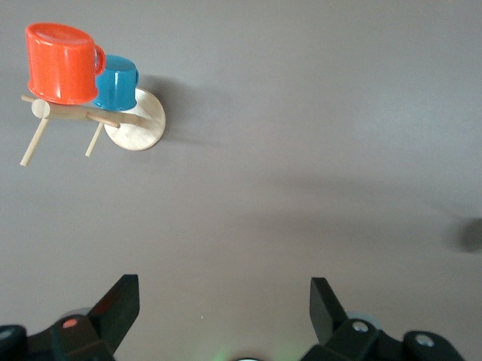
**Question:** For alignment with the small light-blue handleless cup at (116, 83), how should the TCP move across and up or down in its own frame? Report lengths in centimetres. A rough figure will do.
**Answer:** It's 19 cm left and 20 cm up in the gripper's frame.

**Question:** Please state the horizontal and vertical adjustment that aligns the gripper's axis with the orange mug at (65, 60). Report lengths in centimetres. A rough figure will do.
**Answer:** The in-plane displacement from the gripper axis to the orange mug at (65, 60) amounts to 19 cm left and 19 cm up.

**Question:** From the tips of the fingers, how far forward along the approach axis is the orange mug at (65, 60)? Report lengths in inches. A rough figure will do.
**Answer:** Approximately 7 in.

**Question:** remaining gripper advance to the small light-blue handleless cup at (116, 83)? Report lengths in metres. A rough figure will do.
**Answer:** Still 0.32 m.

